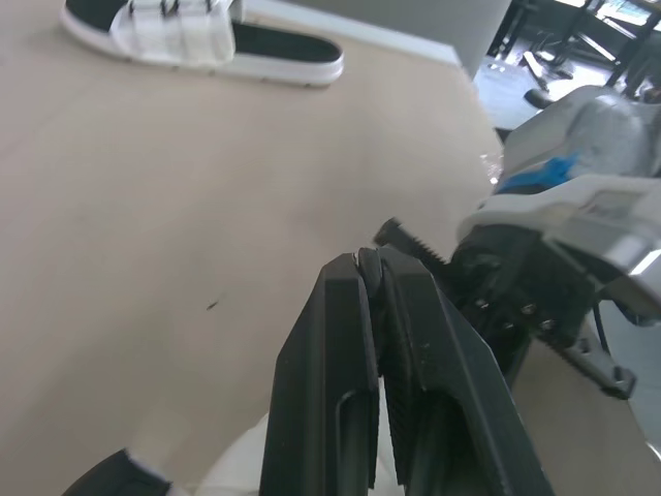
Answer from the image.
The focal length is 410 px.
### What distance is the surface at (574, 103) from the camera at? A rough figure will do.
21 centimetres

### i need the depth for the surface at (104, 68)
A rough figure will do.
33 centimetres

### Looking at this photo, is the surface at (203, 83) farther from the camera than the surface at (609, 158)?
Yep

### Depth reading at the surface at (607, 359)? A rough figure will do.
16 centimetres

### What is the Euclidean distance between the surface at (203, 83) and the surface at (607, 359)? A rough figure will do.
35 centimetres

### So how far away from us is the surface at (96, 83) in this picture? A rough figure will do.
31 centimetres

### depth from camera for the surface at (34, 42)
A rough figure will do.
32 centimetres

